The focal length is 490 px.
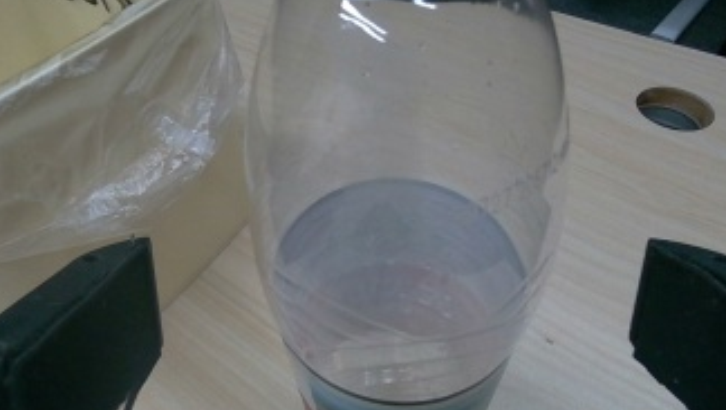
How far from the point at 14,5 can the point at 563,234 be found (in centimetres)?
33.5

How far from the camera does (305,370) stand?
0.349ft

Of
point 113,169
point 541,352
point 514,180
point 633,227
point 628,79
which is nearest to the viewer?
point 113,169

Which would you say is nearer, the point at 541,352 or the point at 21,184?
the point at 21,184

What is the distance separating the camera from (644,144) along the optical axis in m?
0.325

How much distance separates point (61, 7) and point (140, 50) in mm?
154

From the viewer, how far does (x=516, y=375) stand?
22.8 centimetres

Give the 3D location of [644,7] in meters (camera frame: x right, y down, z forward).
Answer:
(0.901, -0.631, 1.596)

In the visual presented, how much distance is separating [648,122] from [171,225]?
1.035 feet

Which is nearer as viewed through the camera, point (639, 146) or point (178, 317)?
point (178, 317)

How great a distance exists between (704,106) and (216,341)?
0.363 meters

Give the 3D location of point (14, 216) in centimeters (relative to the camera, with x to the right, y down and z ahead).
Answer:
(-11.8, 0.4, 16.0)

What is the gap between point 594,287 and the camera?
0.843ft

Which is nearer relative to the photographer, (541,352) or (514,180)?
(541,352)

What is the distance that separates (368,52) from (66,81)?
283mm

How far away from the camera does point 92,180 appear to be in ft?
0.588

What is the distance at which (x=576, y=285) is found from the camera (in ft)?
0.847

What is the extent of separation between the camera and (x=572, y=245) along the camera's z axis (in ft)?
0.904

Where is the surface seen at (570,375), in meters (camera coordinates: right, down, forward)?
(0.097, 0.080, 0.227)

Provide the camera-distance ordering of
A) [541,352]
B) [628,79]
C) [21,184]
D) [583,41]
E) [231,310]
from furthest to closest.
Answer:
1. [583,41]
2. [628,79]
3. [231,310]
4. [541,352]
5. [21,184]

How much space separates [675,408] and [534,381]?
2.37 inches

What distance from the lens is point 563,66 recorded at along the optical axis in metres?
0.387

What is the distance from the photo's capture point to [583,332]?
240mm
